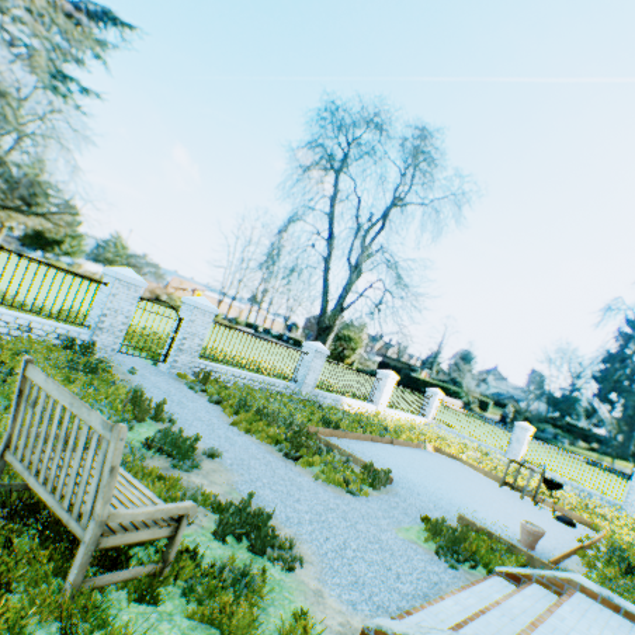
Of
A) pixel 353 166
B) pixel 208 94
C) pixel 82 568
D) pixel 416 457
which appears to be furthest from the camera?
pixel 353 166

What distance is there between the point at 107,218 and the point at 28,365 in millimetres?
66760

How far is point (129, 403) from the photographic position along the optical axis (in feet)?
30.5

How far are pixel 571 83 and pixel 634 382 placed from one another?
47.5 meters

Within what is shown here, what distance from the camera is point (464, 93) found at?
221 ft

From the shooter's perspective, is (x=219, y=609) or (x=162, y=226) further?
(x=162, y=226)

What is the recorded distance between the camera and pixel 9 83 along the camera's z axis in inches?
2167

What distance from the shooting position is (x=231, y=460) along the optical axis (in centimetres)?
795

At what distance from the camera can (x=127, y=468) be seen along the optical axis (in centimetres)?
599

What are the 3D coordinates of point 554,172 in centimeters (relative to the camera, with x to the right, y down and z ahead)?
(3774, -2290, 6917)

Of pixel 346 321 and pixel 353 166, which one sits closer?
pixel 353 166

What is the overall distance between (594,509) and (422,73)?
67.1 metres

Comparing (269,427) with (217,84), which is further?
(217,84)

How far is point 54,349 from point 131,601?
29.2 feet

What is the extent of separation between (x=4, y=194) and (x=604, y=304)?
283ft

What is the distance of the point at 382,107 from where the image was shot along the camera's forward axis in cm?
6884

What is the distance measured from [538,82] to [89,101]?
198 feet

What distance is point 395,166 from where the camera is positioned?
239 feet

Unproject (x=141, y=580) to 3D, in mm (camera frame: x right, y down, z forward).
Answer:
(-1450, 2208, 3794)

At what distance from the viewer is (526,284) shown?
7485cm

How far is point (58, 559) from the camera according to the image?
3673 mm

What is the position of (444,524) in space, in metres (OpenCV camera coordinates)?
(2.41, 3.90, 8.03)

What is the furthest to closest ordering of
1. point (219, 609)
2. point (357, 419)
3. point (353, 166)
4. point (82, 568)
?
point (353, 166)
point (357, 419)
point (219, 609)
point (82, 568)
